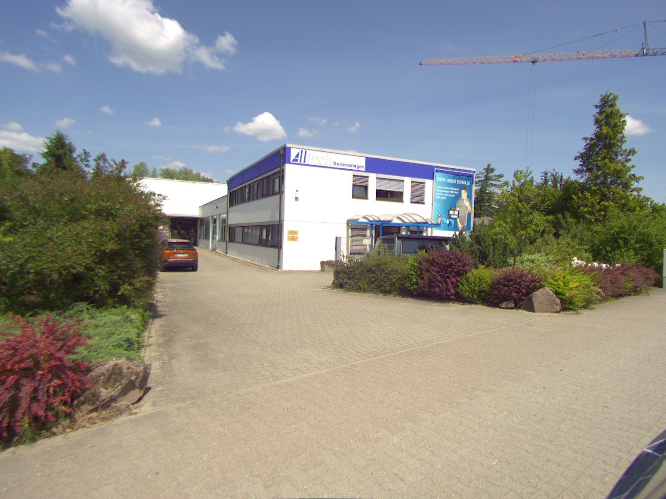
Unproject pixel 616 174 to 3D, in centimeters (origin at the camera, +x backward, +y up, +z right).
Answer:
(-2036, 353, 1376)

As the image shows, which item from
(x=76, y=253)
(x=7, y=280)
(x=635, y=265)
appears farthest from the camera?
(x=635, y=265)

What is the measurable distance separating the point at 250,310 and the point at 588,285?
7929 mm

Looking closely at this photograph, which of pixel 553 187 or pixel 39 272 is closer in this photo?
pixel 39 272

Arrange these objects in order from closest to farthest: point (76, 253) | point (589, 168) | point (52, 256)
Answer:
point (52, 256)
point (76, 253)
point (589, 168)

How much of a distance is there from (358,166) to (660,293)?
48.3 ft

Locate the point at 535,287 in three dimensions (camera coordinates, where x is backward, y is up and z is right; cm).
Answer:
(-1029, -90, 499)

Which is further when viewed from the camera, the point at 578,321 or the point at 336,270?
the point at 336,270

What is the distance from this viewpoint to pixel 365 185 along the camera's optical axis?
24.3 meters

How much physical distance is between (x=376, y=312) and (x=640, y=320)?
511cm

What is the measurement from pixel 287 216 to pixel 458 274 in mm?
12455

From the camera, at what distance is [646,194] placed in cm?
2012

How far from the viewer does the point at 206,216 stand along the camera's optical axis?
156ft

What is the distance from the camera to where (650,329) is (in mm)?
7333

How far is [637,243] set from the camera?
15899 millimetres

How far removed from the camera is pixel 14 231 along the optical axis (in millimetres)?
5530

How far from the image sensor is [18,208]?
5814 mm

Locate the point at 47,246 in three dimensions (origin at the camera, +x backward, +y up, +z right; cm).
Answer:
(-544, 3, -381)

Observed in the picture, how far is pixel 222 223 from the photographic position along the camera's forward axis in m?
37.9

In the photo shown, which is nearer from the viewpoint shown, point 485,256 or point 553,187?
point 485,256

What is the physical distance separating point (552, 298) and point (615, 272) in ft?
12.1

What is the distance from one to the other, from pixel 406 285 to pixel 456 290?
4.97ft

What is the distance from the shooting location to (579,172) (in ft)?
72.6
